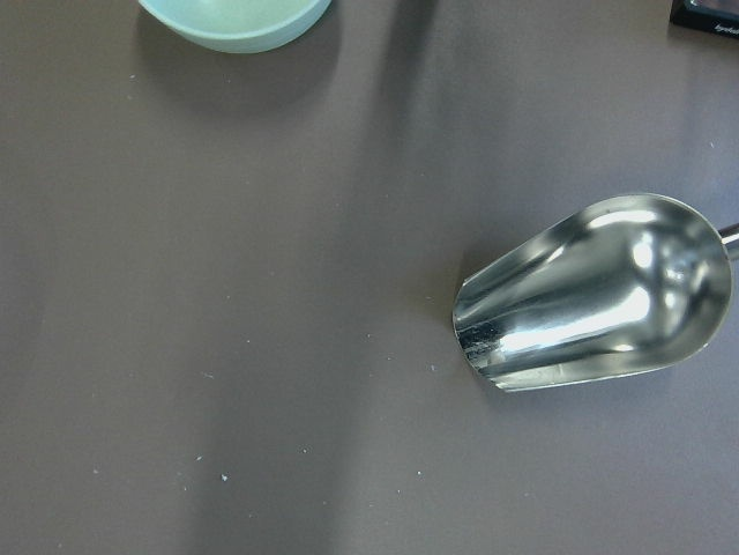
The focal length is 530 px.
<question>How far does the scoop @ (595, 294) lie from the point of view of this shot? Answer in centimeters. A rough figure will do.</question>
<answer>approx. 30 centimeters</answer>
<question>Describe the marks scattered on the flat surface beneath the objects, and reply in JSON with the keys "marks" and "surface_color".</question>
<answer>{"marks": "small pale specks", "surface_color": "grey-brown"}</answer>
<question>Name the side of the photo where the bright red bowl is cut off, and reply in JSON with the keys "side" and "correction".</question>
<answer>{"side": "top", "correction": "The bowl-like object is pale green, not bright red."}</answer>
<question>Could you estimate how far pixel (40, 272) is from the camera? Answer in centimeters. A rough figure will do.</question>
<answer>approx. 34 centimeters</answer>
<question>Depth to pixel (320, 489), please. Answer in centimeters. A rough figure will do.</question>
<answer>approx. 32 centimeters</answer>
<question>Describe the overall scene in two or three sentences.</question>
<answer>A shiny metal scoop lies on a dull grey-brown surface, with its handle running off the right edge of the photo. Part of a pale green, rounded bowl-like object shows at the top left, and the corner of a black object shows at the top right. Small pale specks are scattered over the surface.</answer>
